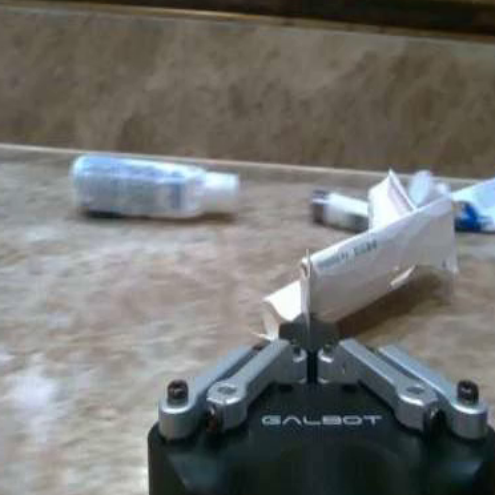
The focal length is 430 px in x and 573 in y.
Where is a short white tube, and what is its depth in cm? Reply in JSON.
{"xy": [151, 186], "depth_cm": 36.1}
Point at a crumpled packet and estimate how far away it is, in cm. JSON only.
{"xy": [375, 249], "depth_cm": 26.3}
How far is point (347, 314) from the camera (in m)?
0.260
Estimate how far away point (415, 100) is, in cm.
50.4
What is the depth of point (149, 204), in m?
0.364
